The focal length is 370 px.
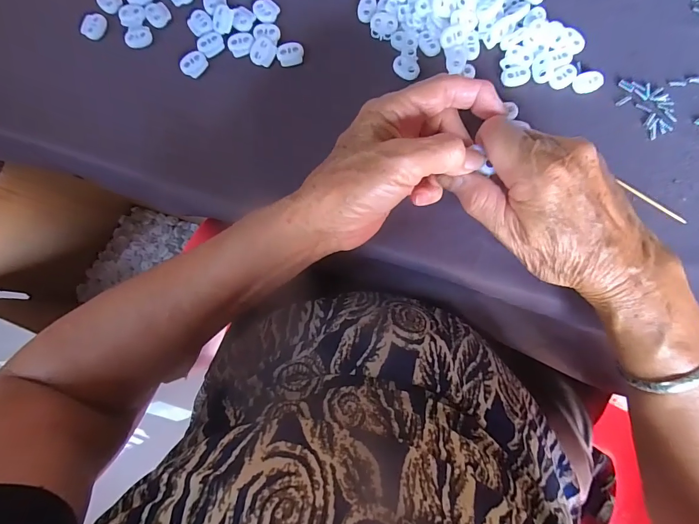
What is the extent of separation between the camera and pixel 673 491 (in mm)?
238

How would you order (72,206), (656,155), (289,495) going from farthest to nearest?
(72,206) → (656,155) → (289,495)

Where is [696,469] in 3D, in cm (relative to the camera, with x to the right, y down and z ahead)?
(21.0, 12.6, 22.6)

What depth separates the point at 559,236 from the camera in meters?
0.206

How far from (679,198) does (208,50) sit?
1.288 feet

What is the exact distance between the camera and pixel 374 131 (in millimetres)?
213

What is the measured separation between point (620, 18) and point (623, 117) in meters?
0.082

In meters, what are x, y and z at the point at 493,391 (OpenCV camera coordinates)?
(0.103, 0.093, 0.268)

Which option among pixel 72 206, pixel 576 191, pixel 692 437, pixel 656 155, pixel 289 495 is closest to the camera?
pixel 289 495

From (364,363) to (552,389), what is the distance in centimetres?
20.2

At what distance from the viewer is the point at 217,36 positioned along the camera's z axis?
31.8 cm

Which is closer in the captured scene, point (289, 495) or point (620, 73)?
point (289, 495)

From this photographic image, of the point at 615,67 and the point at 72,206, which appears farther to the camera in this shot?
the point at 72,206

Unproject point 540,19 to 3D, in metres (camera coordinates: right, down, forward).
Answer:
(0.151, -0.192, 0.297)

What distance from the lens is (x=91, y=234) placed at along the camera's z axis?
75.4cm

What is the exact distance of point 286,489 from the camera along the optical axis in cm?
16.4

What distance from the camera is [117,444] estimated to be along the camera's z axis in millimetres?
269

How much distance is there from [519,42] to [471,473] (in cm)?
31.8

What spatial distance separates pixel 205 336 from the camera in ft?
0.859

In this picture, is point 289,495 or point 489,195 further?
point 489,195

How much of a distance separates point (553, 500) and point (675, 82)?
12.98 inches

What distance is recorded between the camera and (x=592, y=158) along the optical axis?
7.89 inches

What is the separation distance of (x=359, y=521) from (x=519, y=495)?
0.368ft
